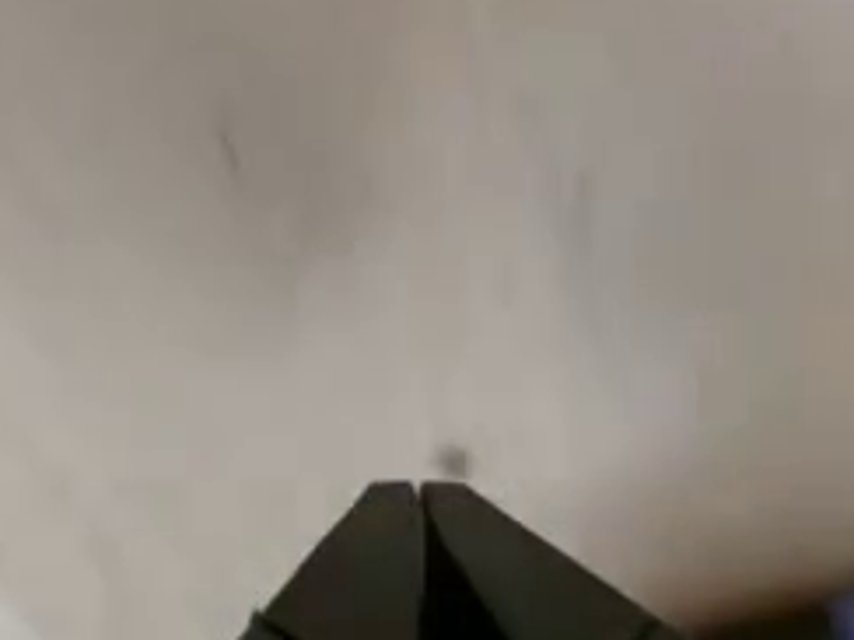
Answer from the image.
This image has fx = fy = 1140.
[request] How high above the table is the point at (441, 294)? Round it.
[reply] 0 cm.
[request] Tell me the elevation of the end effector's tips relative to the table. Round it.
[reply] 3 cm.
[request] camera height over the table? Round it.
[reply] 10 cm.
